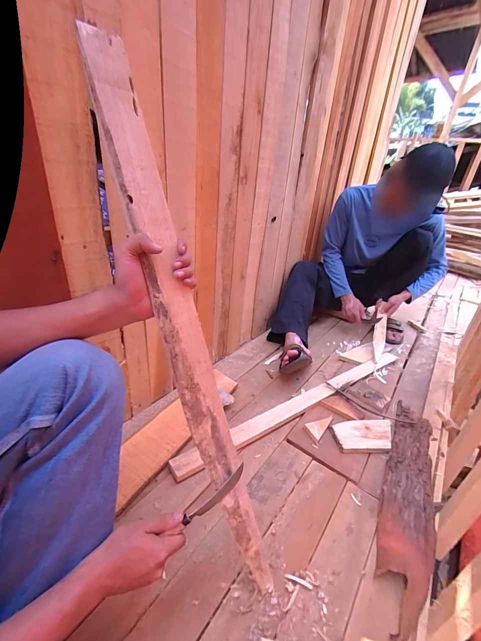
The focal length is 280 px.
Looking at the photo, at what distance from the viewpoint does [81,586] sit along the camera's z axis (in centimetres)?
33.1

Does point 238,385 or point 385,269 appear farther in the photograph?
point 385,269

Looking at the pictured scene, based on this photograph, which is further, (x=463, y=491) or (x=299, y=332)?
(x=299, y=332)

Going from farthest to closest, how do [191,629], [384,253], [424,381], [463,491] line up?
[384,253] → [424,381] → [463,491] → [191,629]

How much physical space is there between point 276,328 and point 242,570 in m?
0.789

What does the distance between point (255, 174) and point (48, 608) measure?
0.975 meters

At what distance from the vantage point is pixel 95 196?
1.704 feet

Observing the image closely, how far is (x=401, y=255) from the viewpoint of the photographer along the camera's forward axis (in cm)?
125.9

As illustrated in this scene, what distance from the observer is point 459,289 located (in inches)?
81.59

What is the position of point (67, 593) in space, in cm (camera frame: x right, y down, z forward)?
(-19.7, 31.2, 31.9)

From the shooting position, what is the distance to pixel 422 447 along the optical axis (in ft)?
2.424

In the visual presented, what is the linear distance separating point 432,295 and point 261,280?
141.7 centimetres

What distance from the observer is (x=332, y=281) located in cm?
134.2

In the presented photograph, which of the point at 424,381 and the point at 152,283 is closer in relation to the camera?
the point at 152,283

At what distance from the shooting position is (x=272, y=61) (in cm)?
76.6

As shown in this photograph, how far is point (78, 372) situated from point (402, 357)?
121.9cm

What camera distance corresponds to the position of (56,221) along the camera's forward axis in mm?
491

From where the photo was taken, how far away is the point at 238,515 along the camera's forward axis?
0.451 metres

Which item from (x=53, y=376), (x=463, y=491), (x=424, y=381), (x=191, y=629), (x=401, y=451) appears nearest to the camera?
(x=53, y=376)

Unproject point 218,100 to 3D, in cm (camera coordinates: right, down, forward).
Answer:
(-5.3, -52.2, 66.5)

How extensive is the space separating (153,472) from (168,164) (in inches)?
27.22

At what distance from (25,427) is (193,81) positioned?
2.306 feet

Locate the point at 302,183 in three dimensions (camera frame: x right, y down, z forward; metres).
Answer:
(0.245, -0.542, 1.109)
